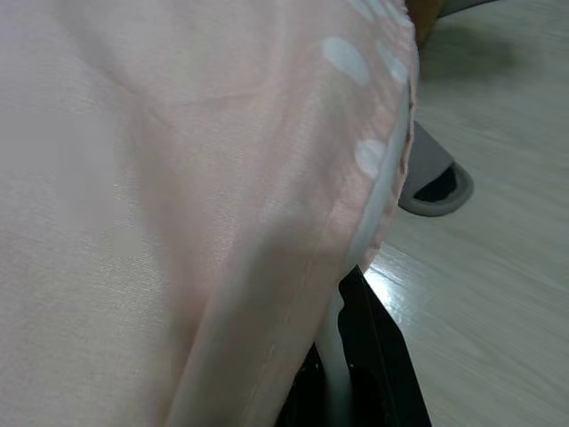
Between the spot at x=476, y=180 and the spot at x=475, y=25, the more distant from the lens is the spot at x=475, y=25.
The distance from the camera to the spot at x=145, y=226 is 0.08 m.
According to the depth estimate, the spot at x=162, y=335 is 0.07 m from the camera.
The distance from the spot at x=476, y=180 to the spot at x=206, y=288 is 0.59 m.
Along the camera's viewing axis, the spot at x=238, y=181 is 0.08 m out.
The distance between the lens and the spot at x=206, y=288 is 0.07 m.
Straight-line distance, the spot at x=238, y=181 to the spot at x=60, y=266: 0.04 m.
